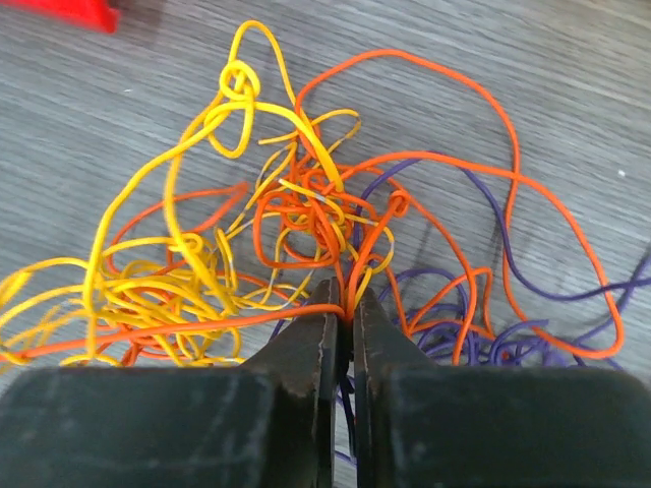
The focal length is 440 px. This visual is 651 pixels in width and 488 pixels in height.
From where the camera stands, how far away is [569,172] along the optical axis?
15.3 cm

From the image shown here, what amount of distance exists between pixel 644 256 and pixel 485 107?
0.080 meters

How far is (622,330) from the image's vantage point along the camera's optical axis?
153 mm

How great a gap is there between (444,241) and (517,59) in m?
0.070

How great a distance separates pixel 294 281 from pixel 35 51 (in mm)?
133

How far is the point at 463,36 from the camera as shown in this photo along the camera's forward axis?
15.4 centimetres

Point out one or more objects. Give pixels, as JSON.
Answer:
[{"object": "cables", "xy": [318, 218]}]

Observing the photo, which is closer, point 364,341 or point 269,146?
point 364,341

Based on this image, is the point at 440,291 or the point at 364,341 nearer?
the point at 364,341

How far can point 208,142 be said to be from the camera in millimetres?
169

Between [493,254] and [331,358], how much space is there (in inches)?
3.80

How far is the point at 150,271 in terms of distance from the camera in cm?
17.6

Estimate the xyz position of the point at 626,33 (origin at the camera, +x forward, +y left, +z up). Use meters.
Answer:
(0.146, -0.105, 0.074)

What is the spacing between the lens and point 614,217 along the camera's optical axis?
15.2 cm

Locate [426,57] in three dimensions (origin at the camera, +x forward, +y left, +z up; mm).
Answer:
(156, -37, 67)

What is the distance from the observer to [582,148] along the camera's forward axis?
5.95 inches

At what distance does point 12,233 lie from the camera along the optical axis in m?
0.183
